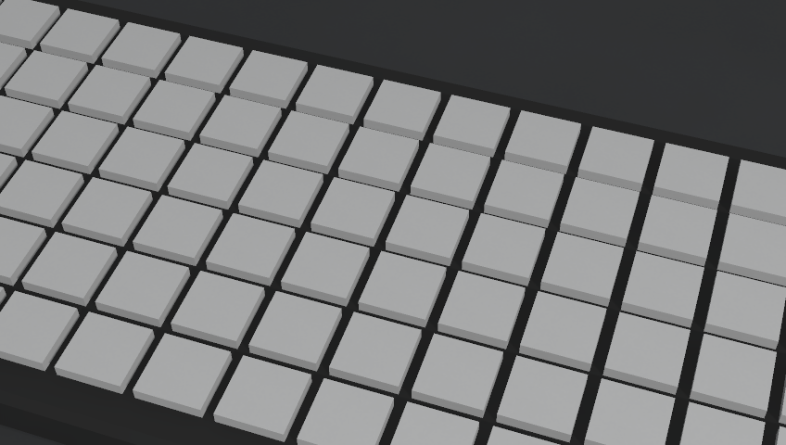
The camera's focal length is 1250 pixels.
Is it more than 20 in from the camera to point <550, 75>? no
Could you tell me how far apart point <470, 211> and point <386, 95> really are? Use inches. 1.7 in
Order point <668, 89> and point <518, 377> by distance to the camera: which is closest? point <518, 377>
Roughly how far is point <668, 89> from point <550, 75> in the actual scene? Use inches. 1.3 in
